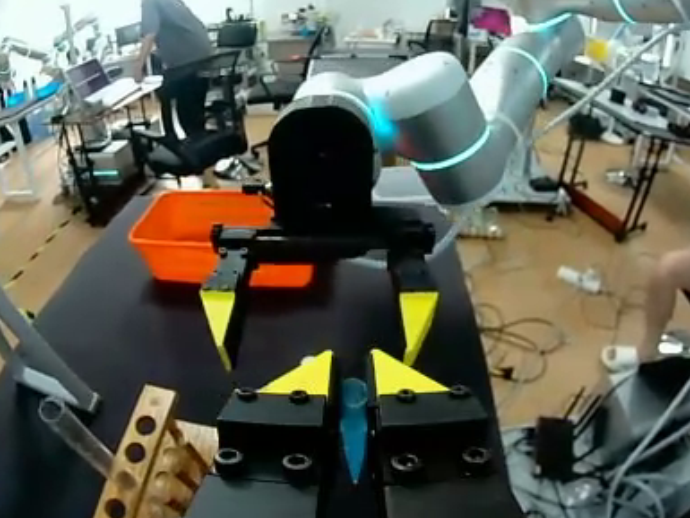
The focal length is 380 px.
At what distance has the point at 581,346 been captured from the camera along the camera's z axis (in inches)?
52.80

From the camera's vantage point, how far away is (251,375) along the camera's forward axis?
44.6 centimetres

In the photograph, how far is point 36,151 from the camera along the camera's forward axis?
3144 mm

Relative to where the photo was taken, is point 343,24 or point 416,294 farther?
point 343,24

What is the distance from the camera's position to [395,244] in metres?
0.24

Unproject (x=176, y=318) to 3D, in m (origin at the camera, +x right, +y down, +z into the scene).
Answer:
(-0.243, 0.091, 0.512)

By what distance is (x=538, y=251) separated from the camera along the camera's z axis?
1.84m

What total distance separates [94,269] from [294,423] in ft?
2.20

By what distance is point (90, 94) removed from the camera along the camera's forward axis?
5.489ft

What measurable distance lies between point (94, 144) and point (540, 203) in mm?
3138

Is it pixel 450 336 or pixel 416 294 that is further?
pixel 450 336

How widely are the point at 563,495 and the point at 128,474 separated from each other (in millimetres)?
1051

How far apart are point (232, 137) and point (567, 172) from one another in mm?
2436

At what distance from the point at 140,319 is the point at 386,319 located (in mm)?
359

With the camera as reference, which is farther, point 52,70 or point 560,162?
point 560,162

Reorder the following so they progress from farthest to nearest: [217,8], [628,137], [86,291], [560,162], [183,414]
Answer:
[217,8] → [628,137] → [560,162] → [86,291] → [183,414]

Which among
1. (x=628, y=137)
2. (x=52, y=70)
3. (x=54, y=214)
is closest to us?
(x=52, y=70)

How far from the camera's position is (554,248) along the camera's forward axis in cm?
185.7

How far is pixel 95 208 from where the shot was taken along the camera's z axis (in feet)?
6.99

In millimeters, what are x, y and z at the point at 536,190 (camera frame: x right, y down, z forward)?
(1201, -400, 2145)

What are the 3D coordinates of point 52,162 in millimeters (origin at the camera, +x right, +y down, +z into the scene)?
(-2922, -854, 2881)

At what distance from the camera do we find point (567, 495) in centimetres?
76.9

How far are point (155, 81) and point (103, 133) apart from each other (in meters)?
0.90
